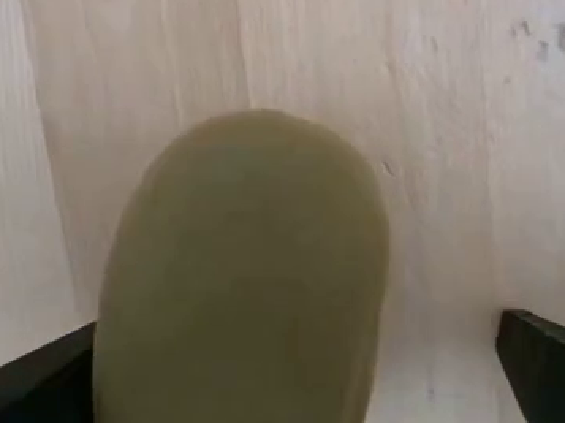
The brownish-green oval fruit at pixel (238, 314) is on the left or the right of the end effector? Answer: left
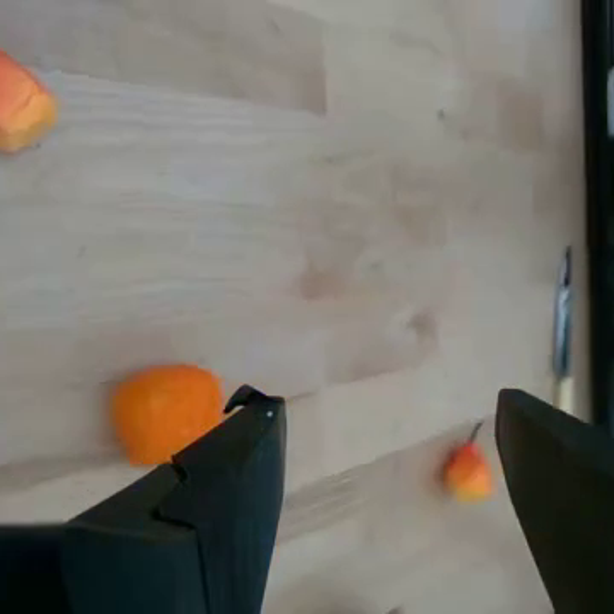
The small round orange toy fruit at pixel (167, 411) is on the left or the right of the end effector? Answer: left
